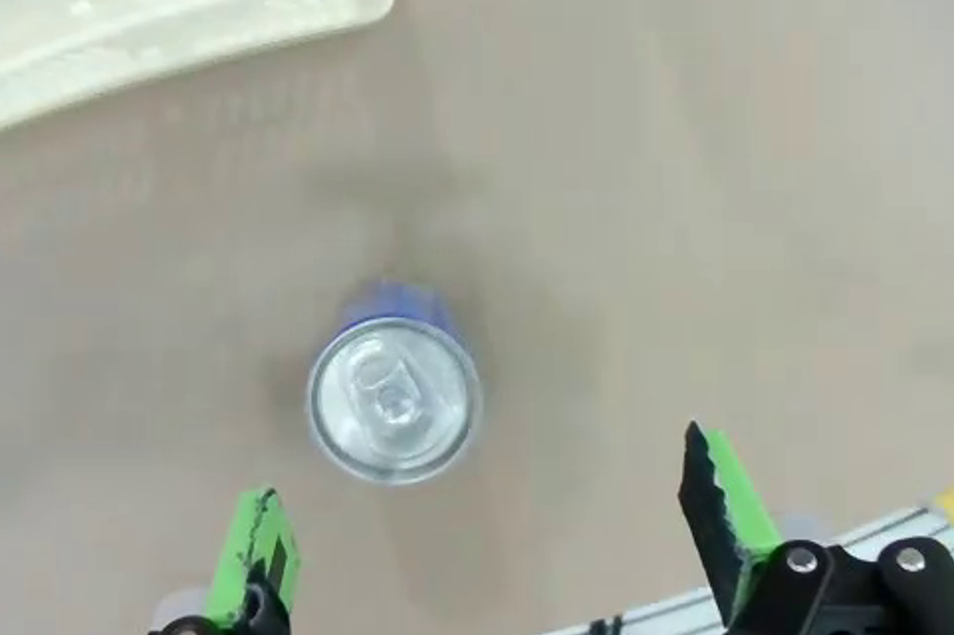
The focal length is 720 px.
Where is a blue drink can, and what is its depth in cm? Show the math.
Position in the image: (393, 383)
Edges: (328, 345), (475, 431)
Size in the image = sqrt((475 - 328)^2 + (431 - 345)^2) = 170 px
True size: about 5.2 cm
Depth = focal length * true size / size in the image = 720 * 5.2 / 170 = 22.0 cm
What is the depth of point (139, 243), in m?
0.33
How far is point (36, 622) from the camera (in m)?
0.35
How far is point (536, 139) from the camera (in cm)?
33.7
